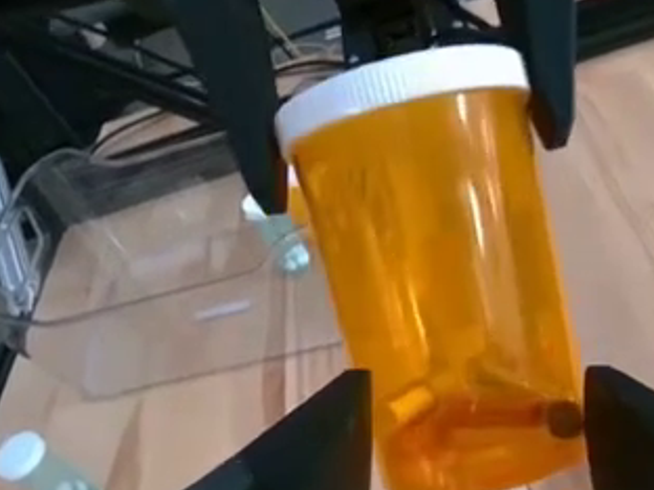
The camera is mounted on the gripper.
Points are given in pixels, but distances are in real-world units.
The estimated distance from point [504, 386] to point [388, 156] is 0.038 meters.
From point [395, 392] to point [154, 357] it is 0.387 meters.
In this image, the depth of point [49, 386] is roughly 0.525 meters.
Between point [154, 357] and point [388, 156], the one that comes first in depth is point [388, 156].
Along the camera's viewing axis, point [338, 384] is 0.097 meters out.
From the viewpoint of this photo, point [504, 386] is 0.098 meters away.
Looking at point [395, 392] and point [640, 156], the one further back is point [640, 156].
